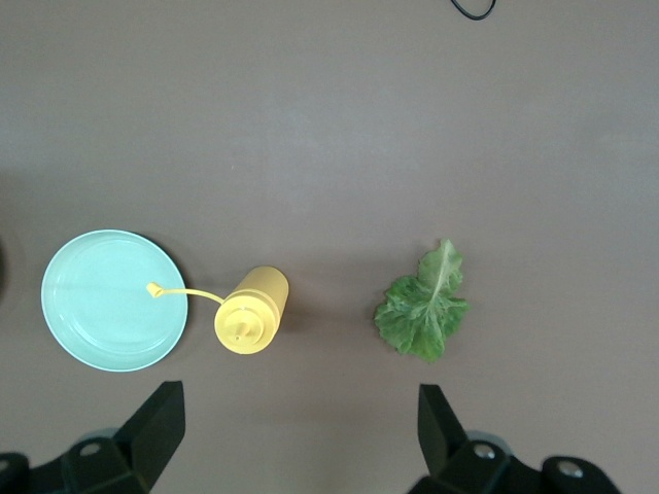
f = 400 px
In this image, the depth of the lettuce leaf near column 423, row 307 is roughly 0.541 meters.
distance from the yellow bottle near column 250, row 313 to pixel column 487, row 353 is roughly 0.362 meters
Pixel column 487, row 353 is at a depth of 0.569 meters.
